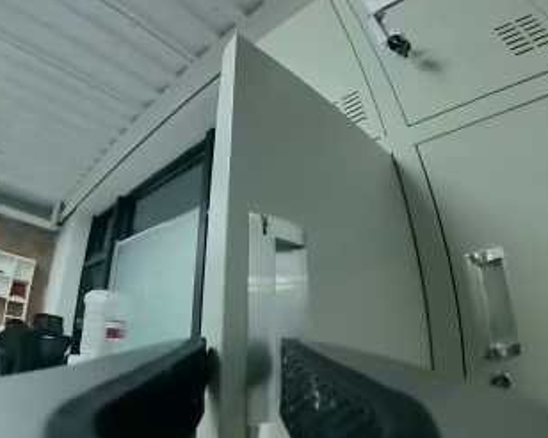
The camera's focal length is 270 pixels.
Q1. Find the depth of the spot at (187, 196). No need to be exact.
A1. 7 feet

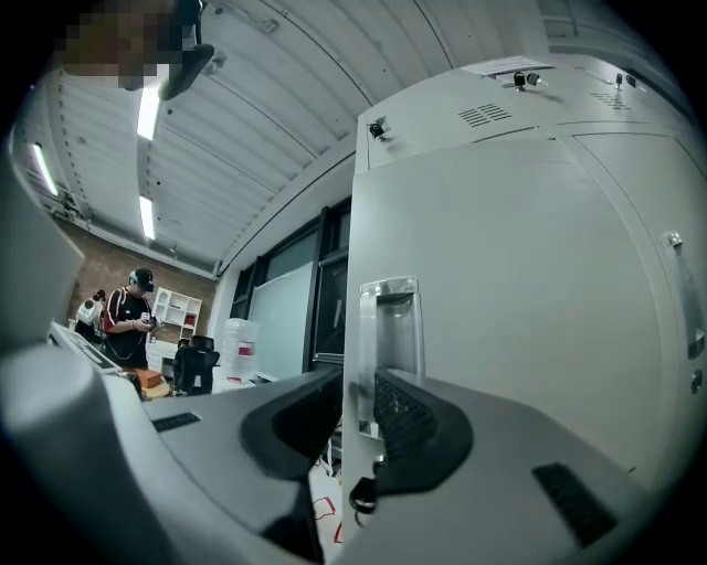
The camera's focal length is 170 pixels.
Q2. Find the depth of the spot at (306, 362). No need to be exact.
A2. 4 feet

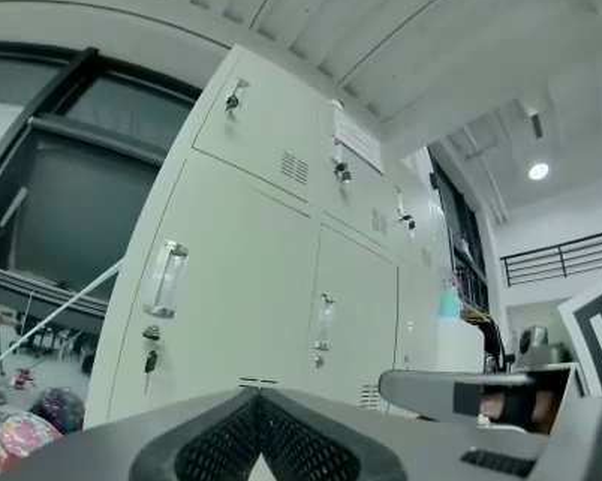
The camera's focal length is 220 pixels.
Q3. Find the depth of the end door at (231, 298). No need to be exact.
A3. 1 foot

